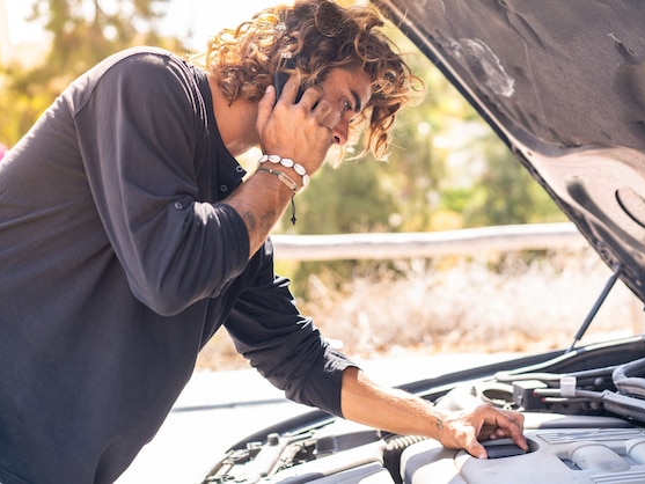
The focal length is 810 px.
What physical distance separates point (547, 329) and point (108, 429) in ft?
16.8

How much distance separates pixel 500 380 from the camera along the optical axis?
7.80 ft

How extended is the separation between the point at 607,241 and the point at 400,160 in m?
6.18

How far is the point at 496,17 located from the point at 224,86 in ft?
2.24

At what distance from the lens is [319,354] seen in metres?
2.14

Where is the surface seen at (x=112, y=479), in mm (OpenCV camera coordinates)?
(-435, 494, 1684)

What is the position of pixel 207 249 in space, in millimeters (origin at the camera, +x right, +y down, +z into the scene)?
(-209, 14, 1476)

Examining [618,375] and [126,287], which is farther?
[618,375]

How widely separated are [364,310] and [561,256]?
1993 mm

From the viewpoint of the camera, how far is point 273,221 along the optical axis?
1.64 m

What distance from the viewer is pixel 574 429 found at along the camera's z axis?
80.0 inches

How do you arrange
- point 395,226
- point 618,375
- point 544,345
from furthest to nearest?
point 395,226 → point 544,345 → point 618,375

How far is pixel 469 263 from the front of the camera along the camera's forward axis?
295 inches

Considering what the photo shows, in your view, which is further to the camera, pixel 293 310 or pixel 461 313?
pixel 461 313

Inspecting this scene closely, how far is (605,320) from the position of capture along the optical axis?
6.33 meters

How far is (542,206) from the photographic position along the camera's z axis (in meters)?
8.66

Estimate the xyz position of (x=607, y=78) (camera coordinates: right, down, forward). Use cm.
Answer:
(65, -38, 184)

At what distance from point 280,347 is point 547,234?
396 centimetres

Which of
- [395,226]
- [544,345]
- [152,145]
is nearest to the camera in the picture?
[152,145]

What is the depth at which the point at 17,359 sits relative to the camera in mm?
1573

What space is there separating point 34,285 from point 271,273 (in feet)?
2.30

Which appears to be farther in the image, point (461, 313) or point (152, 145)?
point (461, 313)

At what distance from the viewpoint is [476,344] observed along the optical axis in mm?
6164
